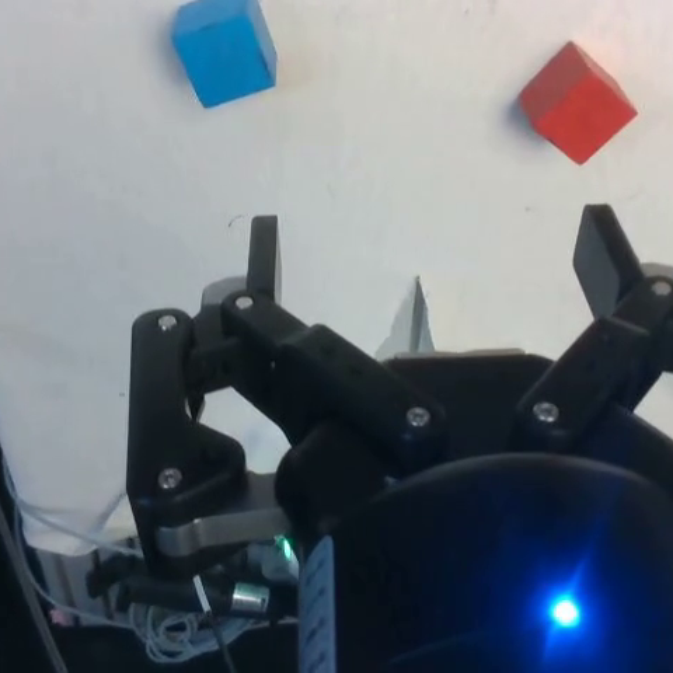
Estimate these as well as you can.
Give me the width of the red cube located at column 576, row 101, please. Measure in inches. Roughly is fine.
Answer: 3 in
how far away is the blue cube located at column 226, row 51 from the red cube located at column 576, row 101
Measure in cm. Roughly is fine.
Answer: 22 cm
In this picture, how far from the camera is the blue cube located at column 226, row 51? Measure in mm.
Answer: 515 mm
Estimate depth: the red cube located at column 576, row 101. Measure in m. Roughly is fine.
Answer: 0.55 m
